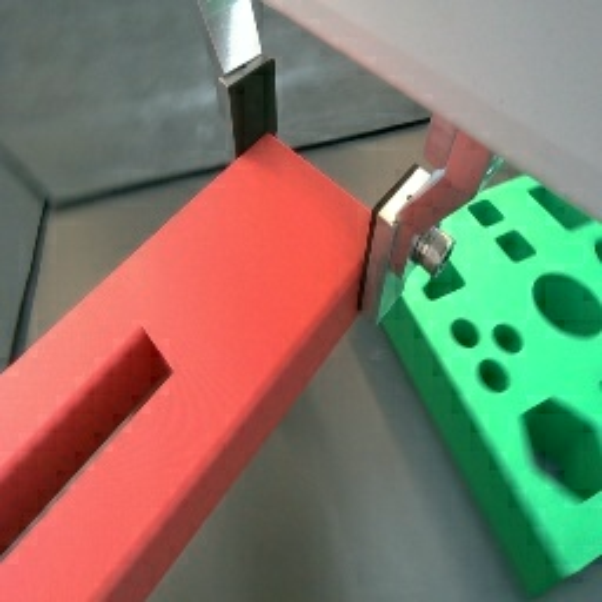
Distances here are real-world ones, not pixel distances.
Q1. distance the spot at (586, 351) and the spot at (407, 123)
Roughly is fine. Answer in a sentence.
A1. The direct distance between the spot at (586, 351) and the spot at (407, 123) works out to 342 mm.

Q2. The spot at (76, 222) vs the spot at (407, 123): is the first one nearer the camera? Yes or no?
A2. Yes.

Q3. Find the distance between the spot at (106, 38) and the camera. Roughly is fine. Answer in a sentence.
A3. The scene depth at the spot at (106, 38) is 459 mm.

